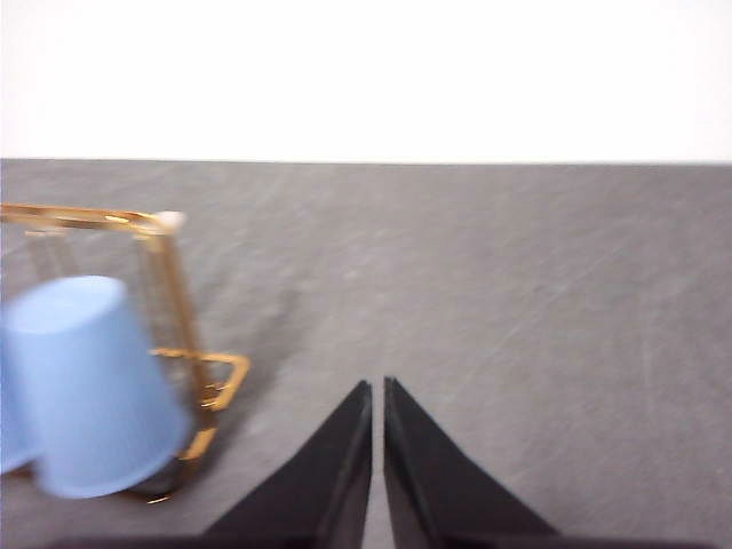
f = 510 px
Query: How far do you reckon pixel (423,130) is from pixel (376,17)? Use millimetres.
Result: Approximately 137 mm.
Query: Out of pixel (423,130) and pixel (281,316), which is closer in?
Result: Pixel (281,316) is closer.
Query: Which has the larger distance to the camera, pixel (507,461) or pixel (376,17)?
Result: Pixel (376,17) is the more distant one.
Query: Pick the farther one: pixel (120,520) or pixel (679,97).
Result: Pixel (679,97) is farther.
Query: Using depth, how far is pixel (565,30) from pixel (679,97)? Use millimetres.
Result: Just about 142 mm.
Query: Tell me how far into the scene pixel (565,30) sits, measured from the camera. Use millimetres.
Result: Maybe 562 mm.
